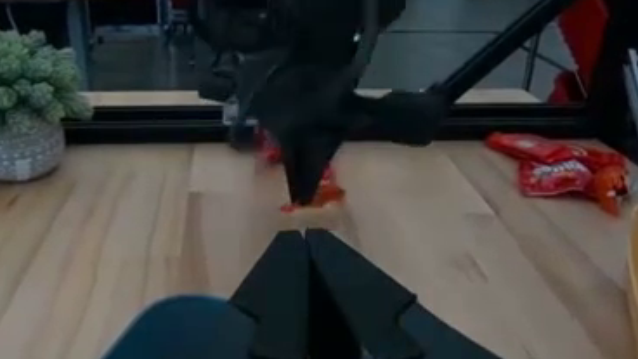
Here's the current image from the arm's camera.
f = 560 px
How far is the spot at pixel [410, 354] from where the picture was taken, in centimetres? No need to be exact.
Roughly 6cm from the viewpoint.

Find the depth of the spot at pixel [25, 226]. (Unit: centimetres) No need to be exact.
The spot at pixel [25, 226] sits about 45cm away.

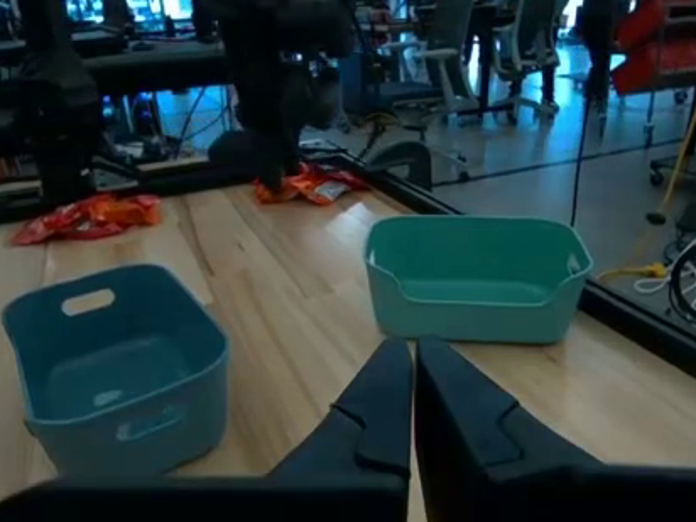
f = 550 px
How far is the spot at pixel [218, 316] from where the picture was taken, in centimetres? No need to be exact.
Roughly 43cm from the viewpoint.

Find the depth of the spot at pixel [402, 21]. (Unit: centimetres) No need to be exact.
The spot at pixel [402, 21] sits about 382cm away.

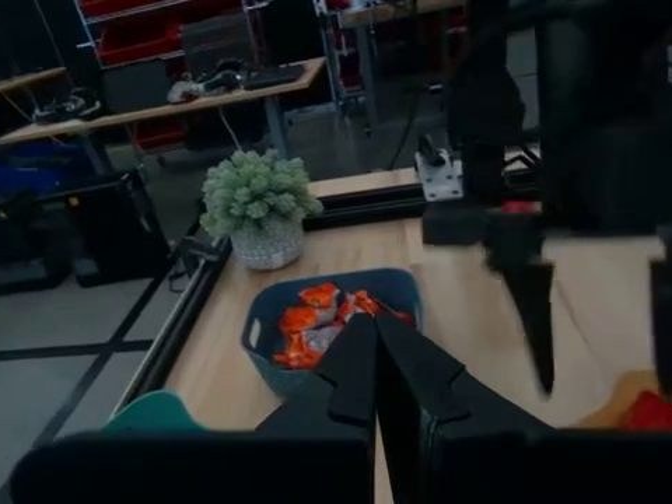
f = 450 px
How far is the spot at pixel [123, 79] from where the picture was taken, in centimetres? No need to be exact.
Roughly 244cm from the viewpoint.

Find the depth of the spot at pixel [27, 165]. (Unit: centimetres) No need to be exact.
The spot at pixel [27, 165] sits about 277cm away.

